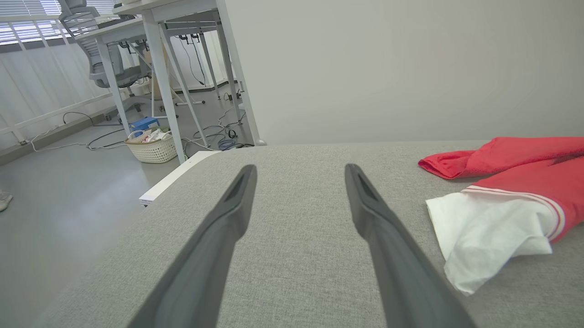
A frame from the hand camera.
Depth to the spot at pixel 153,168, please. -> 136.7 cm
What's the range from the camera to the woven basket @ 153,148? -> 129.0 cm
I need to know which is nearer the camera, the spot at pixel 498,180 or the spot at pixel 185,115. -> The spot at pixel 498,180
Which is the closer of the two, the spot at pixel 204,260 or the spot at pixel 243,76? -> The spot at pixel 204,260
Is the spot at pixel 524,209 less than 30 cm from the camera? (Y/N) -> Y
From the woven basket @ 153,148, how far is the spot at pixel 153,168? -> 15.2 cm
